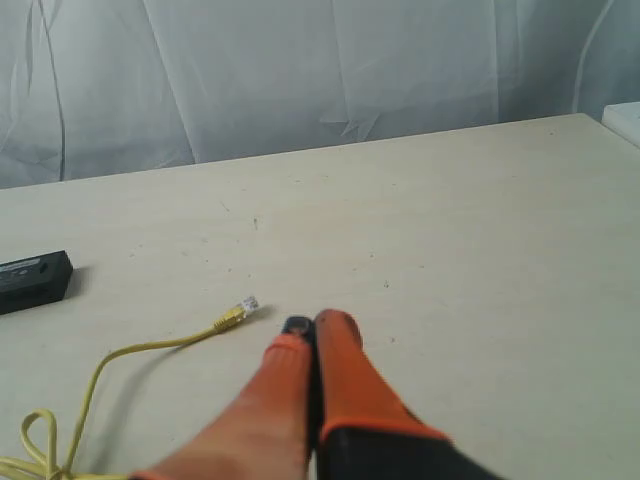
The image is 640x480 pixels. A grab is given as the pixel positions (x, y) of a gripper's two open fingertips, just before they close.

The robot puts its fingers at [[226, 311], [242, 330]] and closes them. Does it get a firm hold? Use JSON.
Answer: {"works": true}

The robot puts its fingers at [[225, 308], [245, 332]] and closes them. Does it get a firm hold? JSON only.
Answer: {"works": true}

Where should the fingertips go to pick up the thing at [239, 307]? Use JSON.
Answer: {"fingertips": [[225, 309], [243, 332]]}

